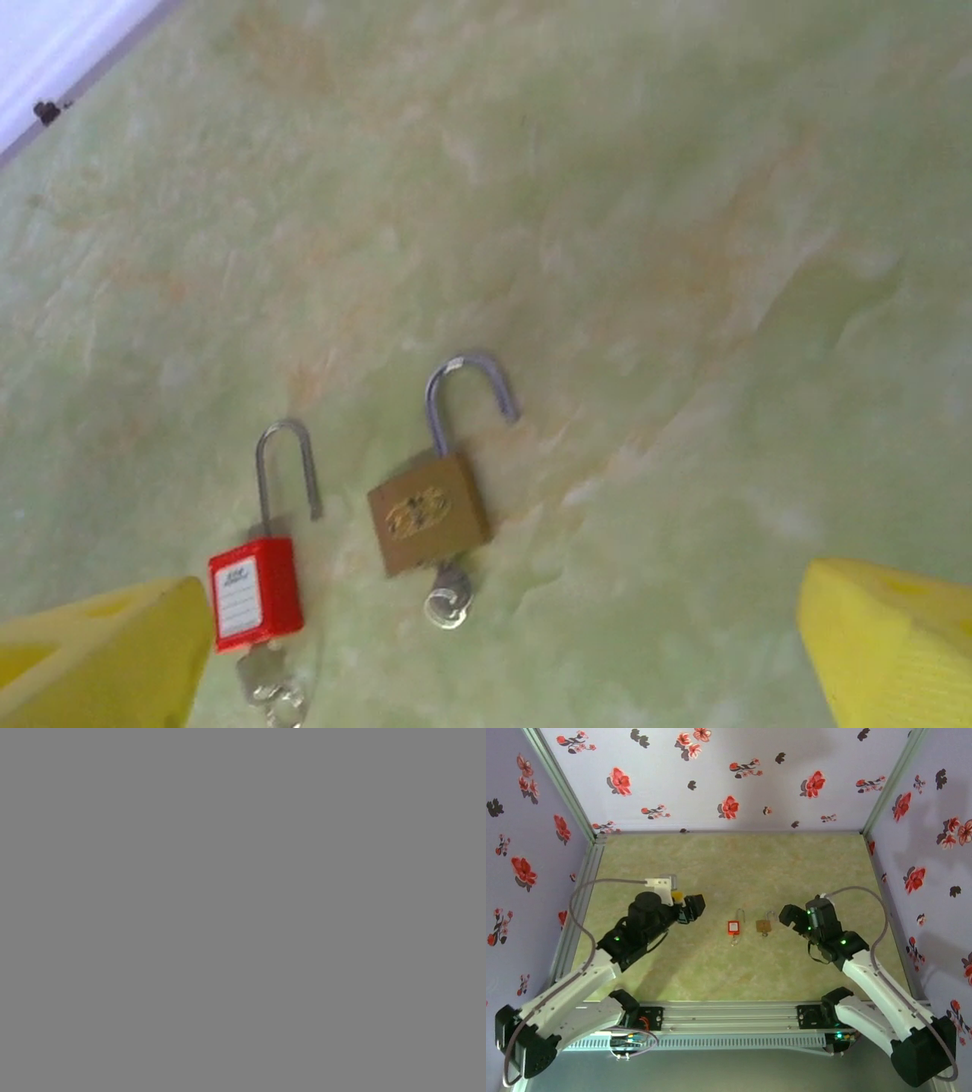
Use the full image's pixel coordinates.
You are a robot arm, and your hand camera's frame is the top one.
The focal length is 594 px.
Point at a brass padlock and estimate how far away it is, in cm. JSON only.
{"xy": [426, 517], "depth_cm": 24.5}
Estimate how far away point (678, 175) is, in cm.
24.2
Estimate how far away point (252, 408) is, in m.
0.33
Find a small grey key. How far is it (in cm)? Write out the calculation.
Location: (448, 594)
Opposite edges: (432, 590), (470, 606)
Size in pixels = √((470 - 432)² + (606 - 590)²) = 41 px
Real size ≈ 1.7 cm
Distance from the camera = focal length × real size / size in pixels = 594 × 1.7 / 41 = 24.6 cm
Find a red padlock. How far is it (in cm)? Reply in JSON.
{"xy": [254, 594], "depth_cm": 27.3}
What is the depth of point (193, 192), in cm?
39.9
